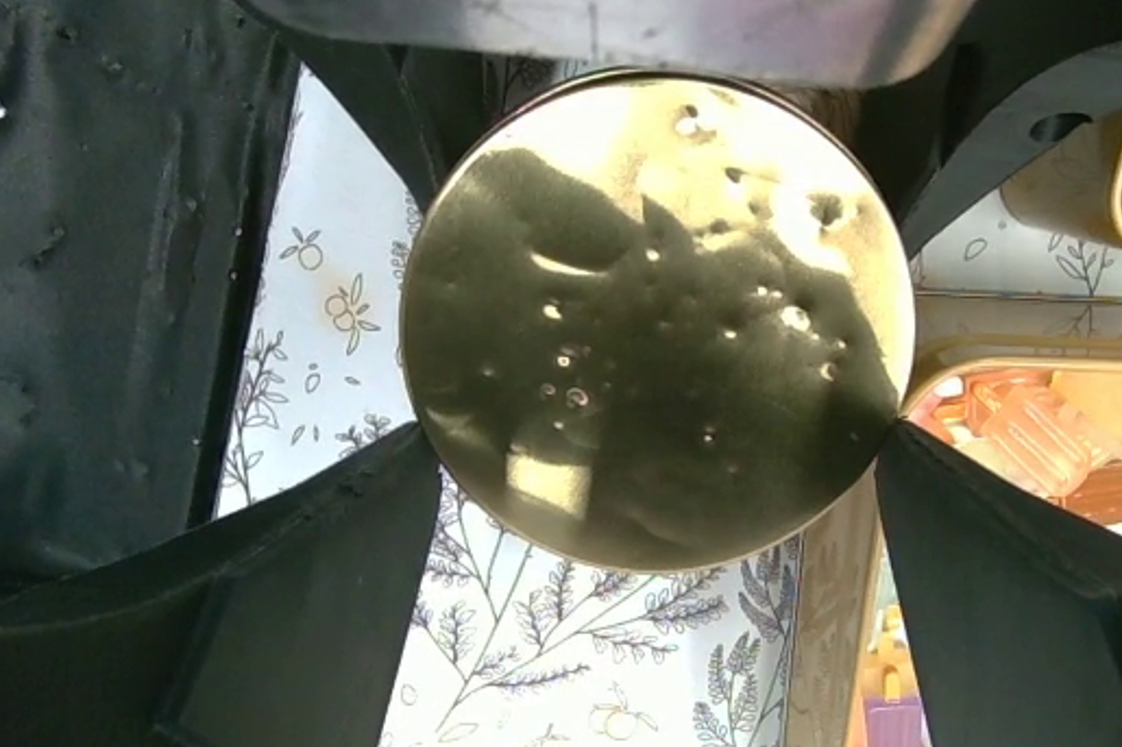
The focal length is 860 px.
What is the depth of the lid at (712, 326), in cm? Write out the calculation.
True size ≈ 8.0 cm
Edge pixels: (401, 303), (912, 342)
Size in pixels = sqrt((912 - 401)^2 + (342 - 303)^2) = 512 px
Depth = focal length * true size / size in pixels = 860 * 8.0 / 512 = 13.4 cm
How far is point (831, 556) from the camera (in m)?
0.188
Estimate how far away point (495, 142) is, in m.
0.127
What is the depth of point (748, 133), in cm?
12.7
